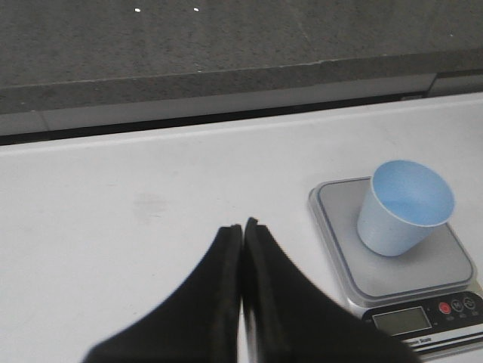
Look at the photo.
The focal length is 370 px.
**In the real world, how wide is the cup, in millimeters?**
97mm.

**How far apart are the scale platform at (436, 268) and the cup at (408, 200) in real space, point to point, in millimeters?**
79mm.

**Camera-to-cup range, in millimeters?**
378mm.

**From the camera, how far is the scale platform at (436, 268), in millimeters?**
387mm.

